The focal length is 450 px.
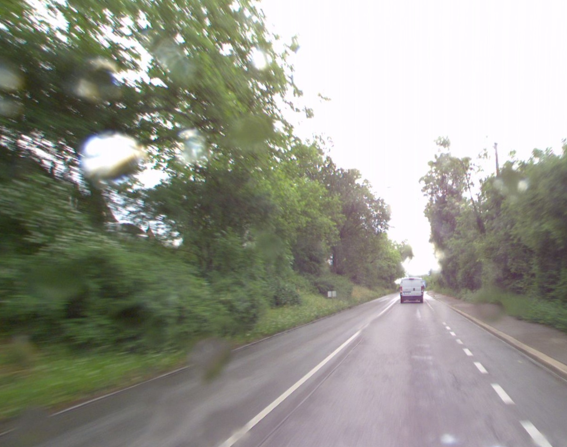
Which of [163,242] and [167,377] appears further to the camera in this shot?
[163,242]

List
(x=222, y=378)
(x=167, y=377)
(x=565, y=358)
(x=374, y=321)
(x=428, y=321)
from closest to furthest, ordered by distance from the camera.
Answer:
1. (x=565, y=358)
2. (x=222, y=378)
3. (x=167, y=377)
4. (x=428, y=321)
5. (x=374, y=321)

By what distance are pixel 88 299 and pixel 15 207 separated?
2.78m

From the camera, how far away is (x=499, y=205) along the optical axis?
1887 centimetres

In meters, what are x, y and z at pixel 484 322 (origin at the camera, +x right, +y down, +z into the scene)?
(7.31, 3.51, 15.12)

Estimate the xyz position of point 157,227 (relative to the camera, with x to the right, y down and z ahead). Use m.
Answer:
(-3.83, 0.21, 16.62)

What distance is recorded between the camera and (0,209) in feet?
39.0

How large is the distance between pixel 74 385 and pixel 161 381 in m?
1.62

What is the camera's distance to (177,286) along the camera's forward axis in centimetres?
1162

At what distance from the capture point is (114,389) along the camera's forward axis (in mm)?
8738

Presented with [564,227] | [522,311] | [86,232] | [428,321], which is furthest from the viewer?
[428,321]

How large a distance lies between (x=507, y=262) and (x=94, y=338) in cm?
1867

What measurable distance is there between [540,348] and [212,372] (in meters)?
6.86

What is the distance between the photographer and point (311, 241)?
145 feet

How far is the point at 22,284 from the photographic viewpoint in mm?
10397

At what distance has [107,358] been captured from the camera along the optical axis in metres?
9.76

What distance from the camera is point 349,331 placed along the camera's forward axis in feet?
51.6

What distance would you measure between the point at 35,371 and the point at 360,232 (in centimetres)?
5039

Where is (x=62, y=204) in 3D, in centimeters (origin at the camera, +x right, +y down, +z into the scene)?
(-475, -33, 1223)

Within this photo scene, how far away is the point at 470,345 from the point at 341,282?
2841 centimetres

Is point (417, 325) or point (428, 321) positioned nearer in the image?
point (417, 325)

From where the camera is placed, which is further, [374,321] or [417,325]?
[374,321]

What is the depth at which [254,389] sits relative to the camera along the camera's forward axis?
7.34 metres
